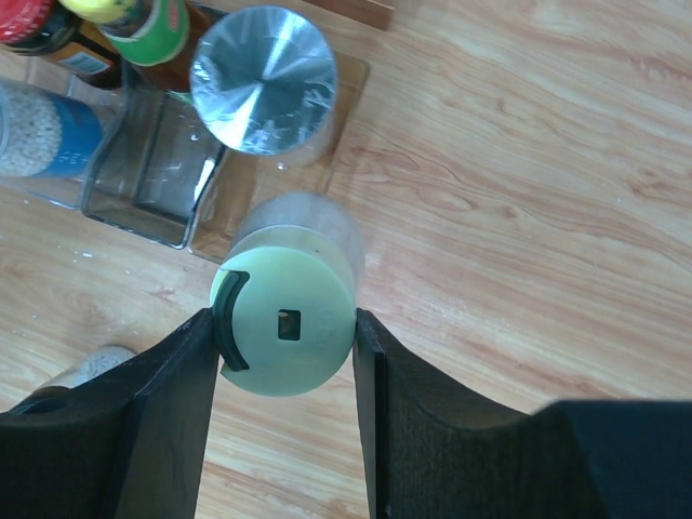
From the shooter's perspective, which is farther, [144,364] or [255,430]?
[255,430]

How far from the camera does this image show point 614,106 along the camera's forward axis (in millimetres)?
366

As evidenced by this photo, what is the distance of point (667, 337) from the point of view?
39.5 centimetres

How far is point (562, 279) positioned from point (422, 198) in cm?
13.0

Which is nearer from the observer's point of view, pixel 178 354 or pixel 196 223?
pixel 178 354

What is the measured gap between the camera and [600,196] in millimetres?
377

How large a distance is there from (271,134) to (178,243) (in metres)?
0.139

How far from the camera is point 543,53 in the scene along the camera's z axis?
360 mm

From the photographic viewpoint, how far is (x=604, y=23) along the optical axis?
1.169ft

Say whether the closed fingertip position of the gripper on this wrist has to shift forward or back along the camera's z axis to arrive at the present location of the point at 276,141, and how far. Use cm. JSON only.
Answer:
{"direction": "forward", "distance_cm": 6.9}

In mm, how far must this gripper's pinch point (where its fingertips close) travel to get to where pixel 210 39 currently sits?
143

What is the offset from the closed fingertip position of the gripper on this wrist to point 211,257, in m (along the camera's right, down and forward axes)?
(-0.095, -0.020, 0.237)

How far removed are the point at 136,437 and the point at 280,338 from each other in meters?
0.066

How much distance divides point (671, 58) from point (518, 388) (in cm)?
27.6

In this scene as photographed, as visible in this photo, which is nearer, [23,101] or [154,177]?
[23,101]

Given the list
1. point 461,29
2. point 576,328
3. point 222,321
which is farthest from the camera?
point 576,328

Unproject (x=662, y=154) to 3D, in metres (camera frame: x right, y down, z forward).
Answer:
(0.239, -0.080, 0.372)

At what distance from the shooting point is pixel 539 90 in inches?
14.33

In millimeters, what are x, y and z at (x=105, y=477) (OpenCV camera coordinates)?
(-33, 30, 61)

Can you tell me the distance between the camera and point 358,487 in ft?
1.369

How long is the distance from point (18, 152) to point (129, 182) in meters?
0.126

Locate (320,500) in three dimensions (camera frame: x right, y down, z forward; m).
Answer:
(-0.024, 0.218, 0.420)

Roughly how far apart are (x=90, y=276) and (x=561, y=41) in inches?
16.66

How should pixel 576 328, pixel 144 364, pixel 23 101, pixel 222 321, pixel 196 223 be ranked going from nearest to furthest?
pixel 144 364 < pixel 222 321 < pixel 23 101 < pixel 196 223 < pixel 576 328

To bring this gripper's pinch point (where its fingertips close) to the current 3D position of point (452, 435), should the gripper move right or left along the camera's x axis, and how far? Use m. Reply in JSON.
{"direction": "right", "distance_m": 0.030}

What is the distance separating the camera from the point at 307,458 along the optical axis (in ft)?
1.357

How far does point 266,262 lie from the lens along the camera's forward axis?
0.427 ft
